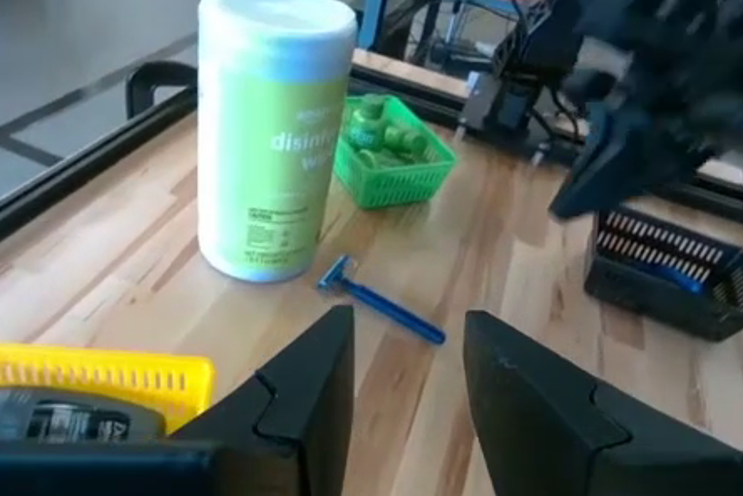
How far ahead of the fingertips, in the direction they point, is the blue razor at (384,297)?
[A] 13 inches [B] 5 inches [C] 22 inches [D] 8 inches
A
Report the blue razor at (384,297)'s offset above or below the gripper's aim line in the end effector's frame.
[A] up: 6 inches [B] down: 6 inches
B
